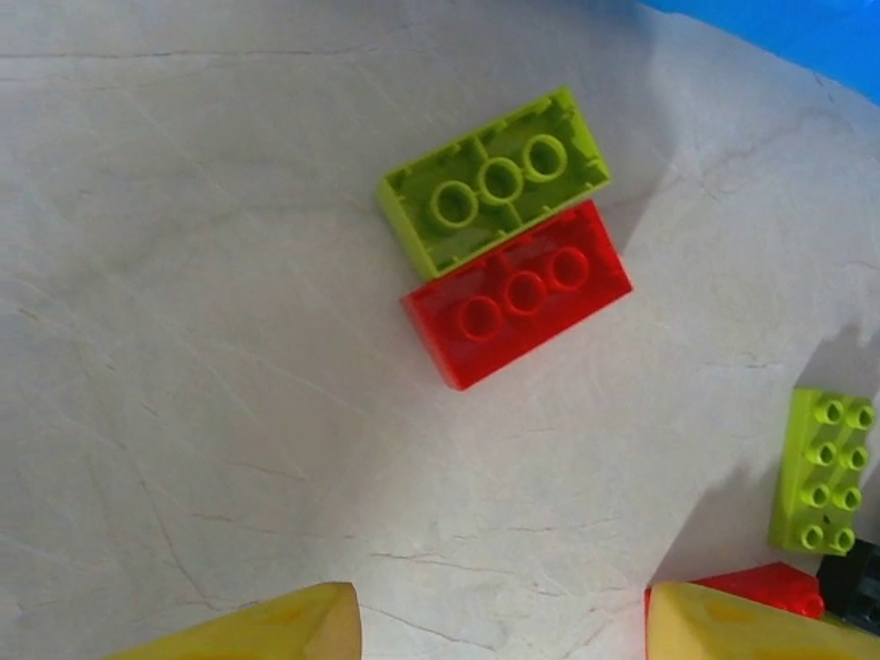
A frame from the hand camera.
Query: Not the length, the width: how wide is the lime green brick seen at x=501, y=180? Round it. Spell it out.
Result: three centimetres
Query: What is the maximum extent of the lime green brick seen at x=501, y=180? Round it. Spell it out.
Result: seven centimetres
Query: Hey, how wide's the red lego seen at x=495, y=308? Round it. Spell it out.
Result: three centimetres
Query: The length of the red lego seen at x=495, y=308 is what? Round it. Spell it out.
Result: seven centimetres
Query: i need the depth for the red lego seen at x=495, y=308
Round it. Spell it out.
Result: eighteen centimetres
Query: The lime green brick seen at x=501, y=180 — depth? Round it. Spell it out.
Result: nineteen centimetres
